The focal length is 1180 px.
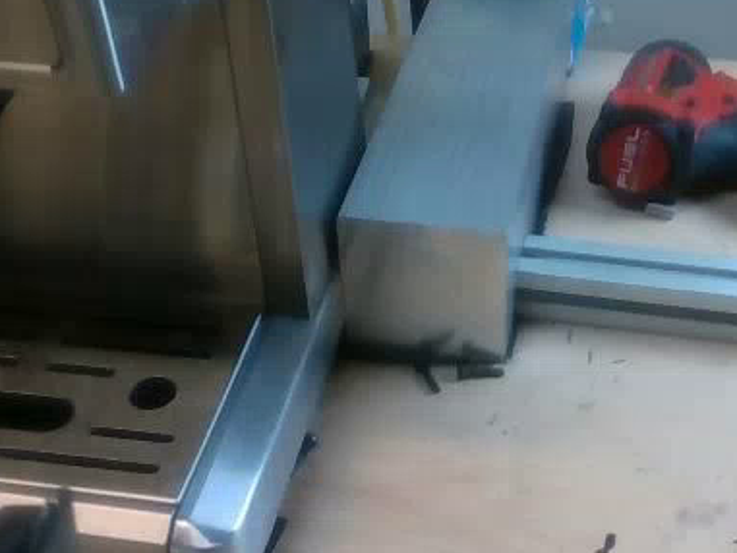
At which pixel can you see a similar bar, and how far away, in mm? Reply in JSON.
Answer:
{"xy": [443, 178], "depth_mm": 555}

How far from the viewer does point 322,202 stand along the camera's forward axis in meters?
0.518

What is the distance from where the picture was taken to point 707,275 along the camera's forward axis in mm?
577

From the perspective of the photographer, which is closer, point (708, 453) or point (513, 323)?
point (708, 453)

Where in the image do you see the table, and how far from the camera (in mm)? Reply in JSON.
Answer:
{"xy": [579, 507], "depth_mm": 500}

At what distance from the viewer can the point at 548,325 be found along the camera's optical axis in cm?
58.9

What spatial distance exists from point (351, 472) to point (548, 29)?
28.1 centimetres

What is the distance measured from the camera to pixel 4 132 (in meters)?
0.492

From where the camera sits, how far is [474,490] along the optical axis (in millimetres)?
511

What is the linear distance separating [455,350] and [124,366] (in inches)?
6.30

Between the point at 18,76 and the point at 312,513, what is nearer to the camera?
the point at 18,76

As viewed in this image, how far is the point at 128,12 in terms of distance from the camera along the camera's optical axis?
0.350 metres

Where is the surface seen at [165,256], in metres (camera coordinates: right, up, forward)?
(-0.088, 0.009, 0.518)

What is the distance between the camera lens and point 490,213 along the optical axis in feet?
1.752

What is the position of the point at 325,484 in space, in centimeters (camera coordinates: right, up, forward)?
(-1.9, -9.2, 51.8)

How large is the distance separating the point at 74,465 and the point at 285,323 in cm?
10.8

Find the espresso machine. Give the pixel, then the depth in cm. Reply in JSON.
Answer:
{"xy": [57, 82], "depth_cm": 37.0}

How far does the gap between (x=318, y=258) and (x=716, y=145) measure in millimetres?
252

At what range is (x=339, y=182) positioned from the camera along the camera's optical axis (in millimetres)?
541
